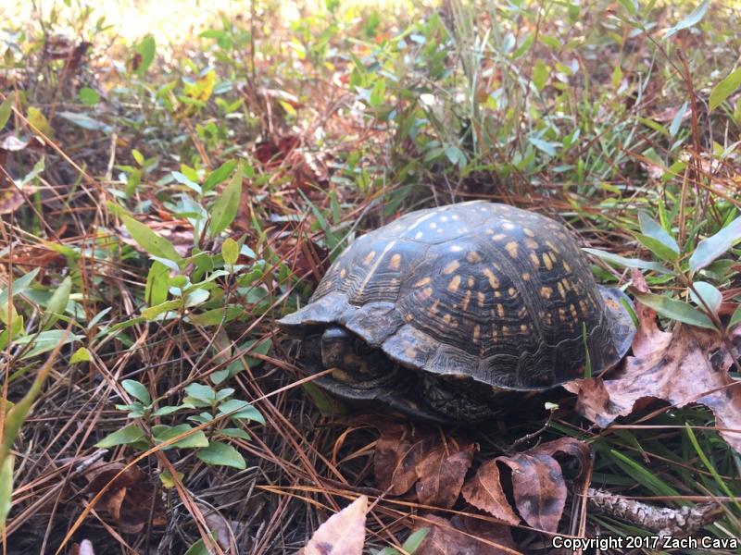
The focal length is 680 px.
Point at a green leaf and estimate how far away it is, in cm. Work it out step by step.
Location: (628, 261)
Endpoints: (582, 249), (672, 272)
Apparent size = √((672 - 582)² + (272 - 249)²) = 93 px
Actual size ≈ 3.2 cm
Distance from the camera = focal length · actual size / apparent size = 680 · 3.2 / 93 = 23.4 cm
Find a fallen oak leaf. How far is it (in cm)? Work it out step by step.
Location: (537, 488)
Endpoints: (524, 453), (553, 531)
Apparent size = √((553 - 524)² + (531 - 453)²) = 83 px
Actual size ≈ 2.8 cm
Distance from the camera = focal length · actual size / apparent size = 680 · 2.8 / 83 = 22.9 cm
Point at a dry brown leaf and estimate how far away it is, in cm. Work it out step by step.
Location: (126, 496)
Endpoints: (91, 466), (161, 525)
Apparent size = √((161 - 91)² + (525 - 466)²) = 92 px
Actual size ≈ 3.2 cm
Distance from the camera = focal length · actual size / apparent size = 680 · 3.2 / 92 = 23.7 cm
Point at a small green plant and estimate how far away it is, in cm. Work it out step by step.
Location: (186, 431)
Endpoints: (97, 442), (264, 422)
Apparent size = √((264 - 97)² + (442 - 422)²) = 168 px
Actual size ≈ 5.8 cm
Distance from the camera = focal length · actual size / apparent size = 680 · 5.8 / 168 = 23.5 cm
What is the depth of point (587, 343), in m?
0.282
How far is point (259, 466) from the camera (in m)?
0.263
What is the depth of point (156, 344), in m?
0.283
